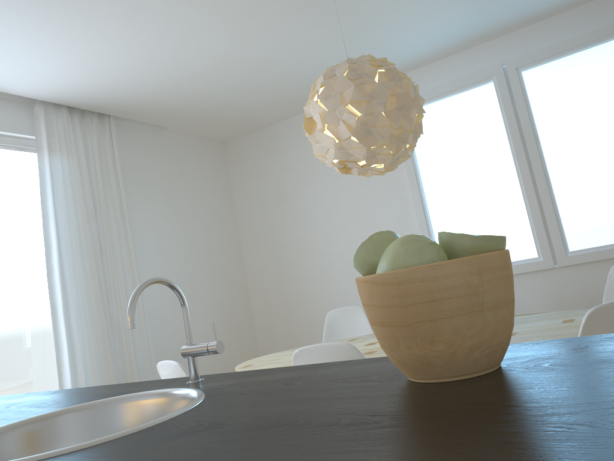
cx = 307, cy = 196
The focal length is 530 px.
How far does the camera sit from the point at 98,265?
379 cm

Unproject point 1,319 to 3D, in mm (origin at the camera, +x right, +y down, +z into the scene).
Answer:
(-1915, 768, 3326)

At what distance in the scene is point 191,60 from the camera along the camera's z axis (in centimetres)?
355

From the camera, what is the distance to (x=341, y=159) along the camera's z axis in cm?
264

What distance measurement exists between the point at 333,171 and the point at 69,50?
246 centimetres

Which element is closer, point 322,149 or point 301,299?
point 322,149

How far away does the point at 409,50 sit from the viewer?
4.07 m

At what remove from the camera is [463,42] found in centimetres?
410

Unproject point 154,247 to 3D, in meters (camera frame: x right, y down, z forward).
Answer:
(-1.26, 0.42, 4.41)

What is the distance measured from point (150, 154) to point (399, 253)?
4.26 meters

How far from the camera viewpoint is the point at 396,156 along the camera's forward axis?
267 centimetres

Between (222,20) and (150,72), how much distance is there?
30.6 inches

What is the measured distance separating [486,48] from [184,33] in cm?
238

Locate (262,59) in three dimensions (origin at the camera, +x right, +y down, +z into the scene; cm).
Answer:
(-31, -97, 375)

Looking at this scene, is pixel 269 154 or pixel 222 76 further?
pixel 269 154

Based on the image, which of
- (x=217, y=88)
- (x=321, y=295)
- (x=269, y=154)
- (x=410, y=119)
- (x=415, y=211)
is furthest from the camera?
(x=269, y=154)

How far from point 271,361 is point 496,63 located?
2.84 m

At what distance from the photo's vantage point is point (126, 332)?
12.7 ft

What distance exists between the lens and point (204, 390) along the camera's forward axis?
92 centimetres

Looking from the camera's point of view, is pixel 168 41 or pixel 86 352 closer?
pixel 168 41

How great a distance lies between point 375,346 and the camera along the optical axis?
9.03 ft

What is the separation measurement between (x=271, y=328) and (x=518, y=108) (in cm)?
296

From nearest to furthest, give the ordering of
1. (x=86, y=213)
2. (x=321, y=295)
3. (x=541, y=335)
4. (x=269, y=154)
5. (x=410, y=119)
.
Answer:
(x=541, y=335)
(x=410, y=119)
(x=86, y=213)
(x=321, y=295)
(x=269, y=154)
